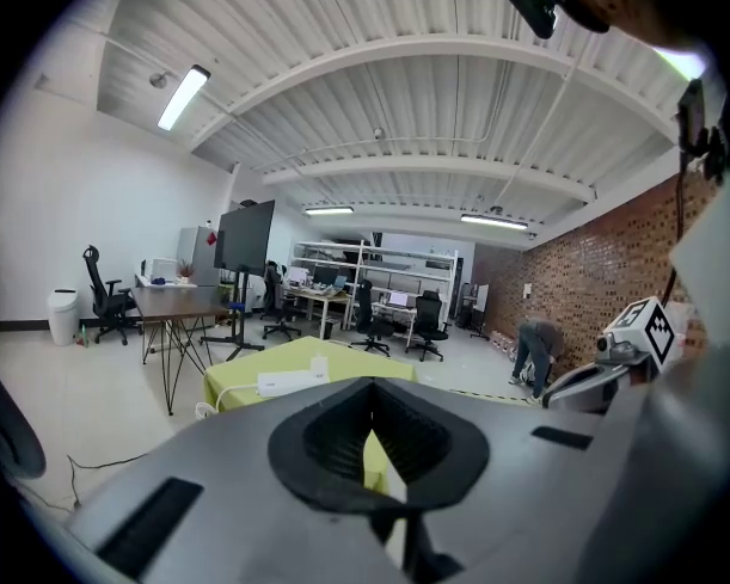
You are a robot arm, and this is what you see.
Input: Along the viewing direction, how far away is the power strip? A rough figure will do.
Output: Around 46 centimeters.
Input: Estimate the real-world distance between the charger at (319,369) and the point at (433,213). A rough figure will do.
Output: Around 373 centimeters.
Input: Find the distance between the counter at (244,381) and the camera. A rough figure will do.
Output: It's 45 centimeters away.
